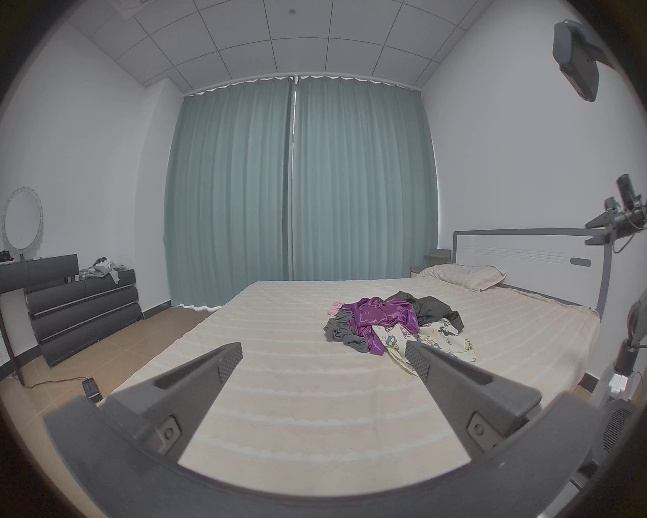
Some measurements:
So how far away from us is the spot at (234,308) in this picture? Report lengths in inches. 33.8 in
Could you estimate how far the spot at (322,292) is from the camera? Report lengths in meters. 1.155 m
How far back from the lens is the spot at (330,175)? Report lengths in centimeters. 173.0 cm
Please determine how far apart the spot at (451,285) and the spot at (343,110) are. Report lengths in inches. 84.1 in
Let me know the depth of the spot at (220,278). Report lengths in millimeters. 1802 mm
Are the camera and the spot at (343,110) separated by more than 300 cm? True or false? False
